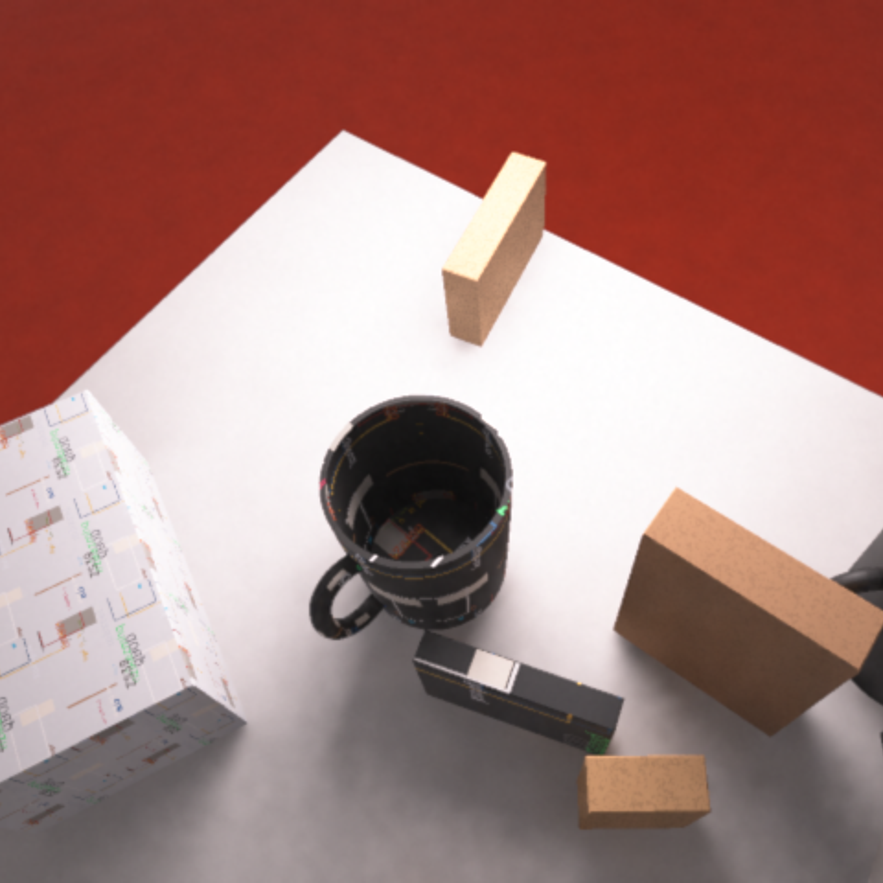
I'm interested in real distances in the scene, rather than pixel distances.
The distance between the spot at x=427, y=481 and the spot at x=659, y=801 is 19.8 centimetres.
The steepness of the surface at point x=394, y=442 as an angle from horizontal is 88 deg.
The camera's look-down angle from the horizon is 61 deg.
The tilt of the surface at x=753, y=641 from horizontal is 90 deg.
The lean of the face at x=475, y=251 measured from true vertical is 90 deg.
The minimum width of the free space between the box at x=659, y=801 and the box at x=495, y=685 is 1.0 centimetres.
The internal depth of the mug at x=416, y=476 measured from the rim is 9.7 centimetres.
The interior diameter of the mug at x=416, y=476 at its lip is 7.8 centimetres.
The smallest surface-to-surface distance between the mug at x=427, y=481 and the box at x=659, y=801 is 9.0 centimetres.
